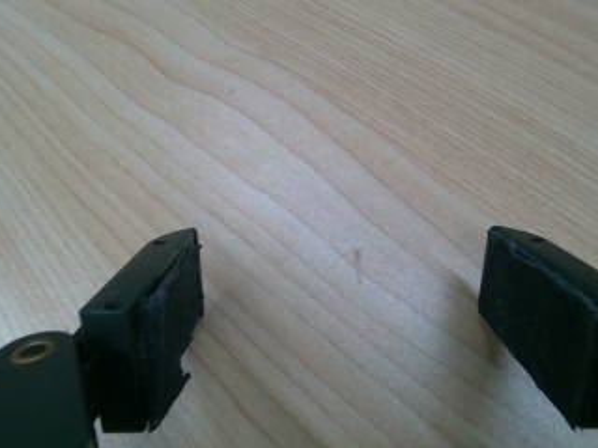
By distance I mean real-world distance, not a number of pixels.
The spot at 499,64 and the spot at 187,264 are 5.4 inches apart.
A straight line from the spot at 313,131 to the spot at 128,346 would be 3.7 inches long.
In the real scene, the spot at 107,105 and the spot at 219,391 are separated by 4.1 inches, point to point.
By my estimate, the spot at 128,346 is 2.4 inches from the camera.
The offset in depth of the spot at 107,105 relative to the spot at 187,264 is 2.3 inches.
